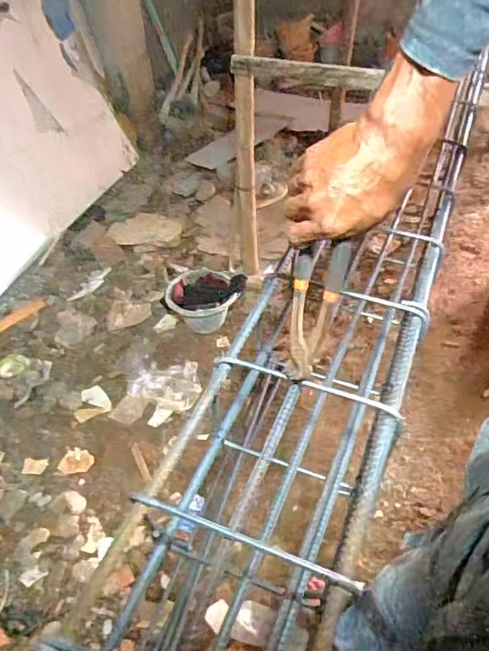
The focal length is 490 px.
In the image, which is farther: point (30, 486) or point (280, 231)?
point (280, 231)

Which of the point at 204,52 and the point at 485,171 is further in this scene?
the point at 204,52

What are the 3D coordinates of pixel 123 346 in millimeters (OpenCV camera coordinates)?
(-459, 81, 1852)

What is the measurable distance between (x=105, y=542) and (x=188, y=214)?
5.204 feet

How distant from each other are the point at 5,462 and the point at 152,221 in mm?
1321

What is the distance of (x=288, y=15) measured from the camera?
140.6 cm

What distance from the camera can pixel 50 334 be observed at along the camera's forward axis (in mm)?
1902

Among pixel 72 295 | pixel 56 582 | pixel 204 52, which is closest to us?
pixel 56 582

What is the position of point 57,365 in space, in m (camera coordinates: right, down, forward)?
(-0.684, 0.147, 1.792)

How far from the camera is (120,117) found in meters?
2.656

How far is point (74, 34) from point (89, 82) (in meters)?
0.233

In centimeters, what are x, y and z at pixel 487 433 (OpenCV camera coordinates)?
(25.2, 11.2, 50.8)

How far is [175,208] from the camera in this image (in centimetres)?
243.5

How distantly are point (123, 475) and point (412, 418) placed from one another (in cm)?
87.6

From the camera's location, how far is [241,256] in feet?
6.864

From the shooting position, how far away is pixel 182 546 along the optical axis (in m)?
0.565

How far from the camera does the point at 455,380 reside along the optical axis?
1.548 m

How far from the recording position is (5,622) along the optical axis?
3.887ft

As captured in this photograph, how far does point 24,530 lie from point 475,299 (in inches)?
64.45

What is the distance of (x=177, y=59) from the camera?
256.5cm

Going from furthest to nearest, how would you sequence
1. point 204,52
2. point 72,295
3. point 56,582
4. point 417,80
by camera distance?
point 204,52, point 72,295, point 56,582, point 417,80

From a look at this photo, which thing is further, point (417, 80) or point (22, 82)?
point (22, 82)

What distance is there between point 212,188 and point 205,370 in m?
1.094
